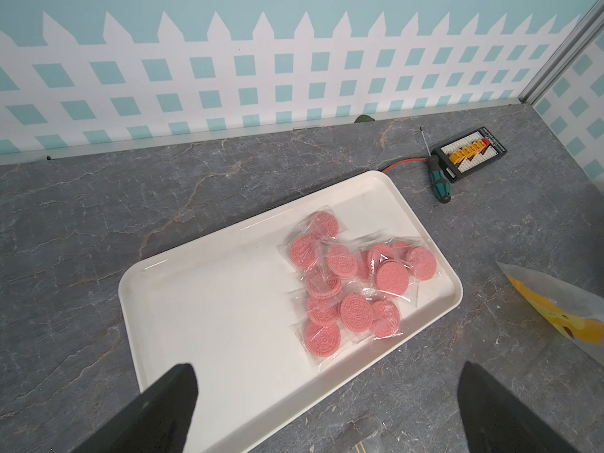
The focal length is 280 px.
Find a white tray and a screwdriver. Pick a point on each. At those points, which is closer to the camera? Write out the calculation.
White tray: at (207, 306), depth ≈ 33.6 cm
Screwdriver: at (439, 183), depth ≈ 46.0 cm
Comparison: 33.6 < 46.0
Closer: white tray
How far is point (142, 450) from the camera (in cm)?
7.1
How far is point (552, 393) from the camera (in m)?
0.356
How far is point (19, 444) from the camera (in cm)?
26.1
